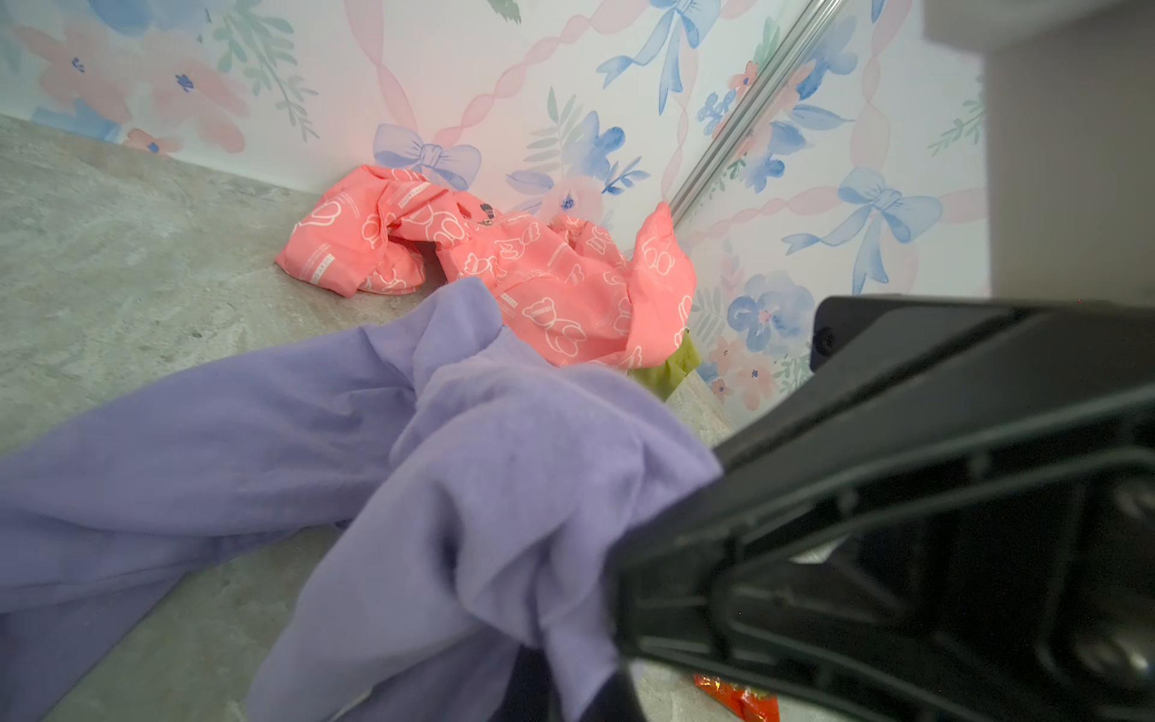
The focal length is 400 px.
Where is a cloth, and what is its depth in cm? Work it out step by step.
Location: (587, 304)
Edges: (288, 242), (693, 295)
Size in pixels = sqrt((693 - 288)**2 + (295 - 242)**2) = 408 px
Real size ~ 38.5 cm
Depth = focal length * real size / size in pixels = 400 * 38.5 / 408 = 37.7 cm
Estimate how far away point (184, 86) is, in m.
0.382
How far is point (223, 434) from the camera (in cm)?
23.6
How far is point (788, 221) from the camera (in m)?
0.712
